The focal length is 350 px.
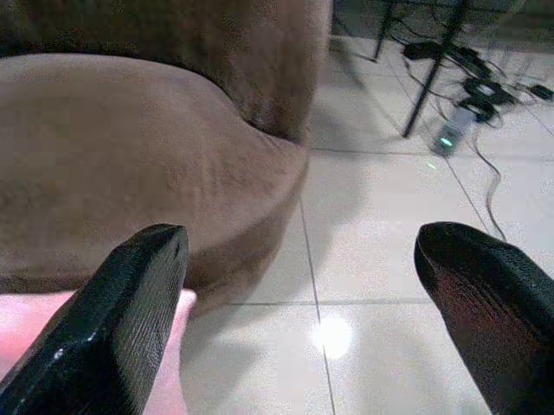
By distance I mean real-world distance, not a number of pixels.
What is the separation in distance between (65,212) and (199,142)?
0.222 m

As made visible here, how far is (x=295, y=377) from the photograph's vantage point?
0.743m

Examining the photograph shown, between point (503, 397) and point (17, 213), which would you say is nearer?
point (503, 397)

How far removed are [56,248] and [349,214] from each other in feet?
2.529

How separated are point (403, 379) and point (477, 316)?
31.77 inches

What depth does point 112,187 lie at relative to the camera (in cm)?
48.9

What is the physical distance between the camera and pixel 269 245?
672mm

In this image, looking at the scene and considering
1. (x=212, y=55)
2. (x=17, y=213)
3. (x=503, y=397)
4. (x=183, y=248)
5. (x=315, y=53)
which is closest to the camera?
(x=503, y=397)

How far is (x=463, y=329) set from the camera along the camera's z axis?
0.082 meters

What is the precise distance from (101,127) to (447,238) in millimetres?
575

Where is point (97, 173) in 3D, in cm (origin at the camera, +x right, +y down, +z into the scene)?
(-25.3, -4.5, 49.5)

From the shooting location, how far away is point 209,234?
1.668 ft

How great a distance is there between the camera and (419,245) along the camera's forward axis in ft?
0.331

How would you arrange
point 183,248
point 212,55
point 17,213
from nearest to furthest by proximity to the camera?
point 183,248
point 17,213
point 212,55

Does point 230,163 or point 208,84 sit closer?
point 230,163

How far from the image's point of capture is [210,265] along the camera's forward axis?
0.549 meters

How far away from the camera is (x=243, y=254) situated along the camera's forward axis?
23.35 inches

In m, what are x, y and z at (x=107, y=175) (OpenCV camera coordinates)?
(-0.238, -0.041, 0.496)

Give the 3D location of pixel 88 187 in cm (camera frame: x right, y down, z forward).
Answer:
(-25.8, -2.5, 48.2)

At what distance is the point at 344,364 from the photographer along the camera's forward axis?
0.769m

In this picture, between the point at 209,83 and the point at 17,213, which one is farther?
the point at 209,83

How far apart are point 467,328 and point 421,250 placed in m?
0.025

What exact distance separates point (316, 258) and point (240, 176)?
44.9cm
